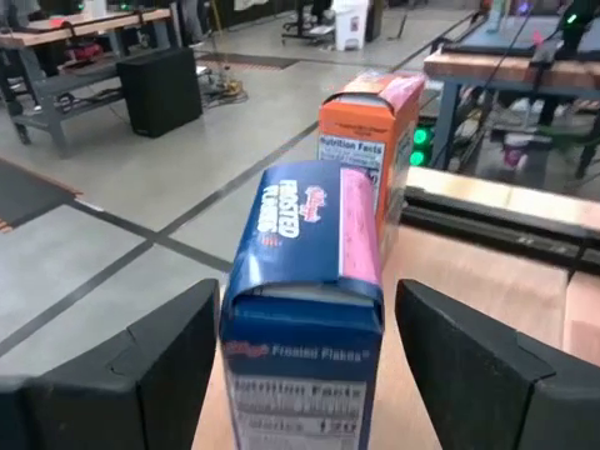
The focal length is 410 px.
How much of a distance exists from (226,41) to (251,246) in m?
6.285

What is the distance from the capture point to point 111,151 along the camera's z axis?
2993mm

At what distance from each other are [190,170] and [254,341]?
273.3 cm

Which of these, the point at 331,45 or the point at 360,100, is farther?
the point at 331,45

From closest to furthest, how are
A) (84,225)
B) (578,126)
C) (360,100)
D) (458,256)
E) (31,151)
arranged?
(360,100), (458,256), (84,225), (578,126), (31,151)

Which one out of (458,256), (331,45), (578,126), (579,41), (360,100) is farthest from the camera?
(331,45)

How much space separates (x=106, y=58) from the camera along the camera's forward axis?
11.261ft

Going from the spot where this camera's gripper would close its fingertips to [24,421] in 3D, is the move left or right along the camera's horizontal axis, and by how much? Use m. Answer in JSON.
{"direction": "left", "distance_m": 0.028}

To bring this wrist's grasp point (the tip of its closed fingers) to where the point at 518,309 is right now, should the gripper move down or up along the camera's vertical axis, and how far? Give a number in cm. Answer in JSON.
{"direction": "down", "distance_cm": 3.1}

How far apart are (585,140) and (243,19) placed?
533.5 cm

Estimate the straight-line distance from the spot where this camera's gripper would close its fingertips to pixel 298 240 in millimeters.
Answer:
18

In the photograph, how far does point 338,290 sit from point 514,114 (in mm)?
3049

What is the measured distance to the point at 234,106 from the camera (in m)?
3.746

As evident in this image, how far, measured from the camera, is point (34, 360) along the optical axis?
143.6 centimetres

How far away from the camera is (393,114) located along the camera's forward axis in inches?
7.84

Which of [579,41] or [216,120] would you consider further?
[216,120]

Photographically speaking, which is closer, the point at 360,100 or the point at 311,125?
the point at 360,100

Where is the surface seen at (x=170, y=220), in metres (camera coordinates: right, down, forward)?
(-0.718, -0.025, 2.199)

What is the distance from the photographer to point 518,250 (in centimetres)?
52.7

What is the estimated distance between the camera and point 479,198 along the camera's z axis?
0.637 metres

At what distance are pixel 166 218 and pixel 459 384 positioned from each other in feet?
7.495

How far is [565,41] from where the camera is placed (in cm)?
131.1

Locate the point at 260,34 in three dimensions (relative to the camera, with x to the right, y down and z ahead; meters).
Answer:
(-0.608, -2.893, 6.118)

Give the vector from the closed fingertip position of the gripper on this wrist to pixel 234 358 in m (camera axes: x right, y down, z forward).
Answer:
(-0.019, 0.011, -0.016)

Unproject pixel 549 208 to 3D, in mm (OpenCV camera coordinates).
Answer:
(363, -25, 610)

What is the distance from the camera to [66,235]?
2097 millimetres

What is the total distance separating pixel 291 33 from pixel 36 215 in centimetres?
483.8
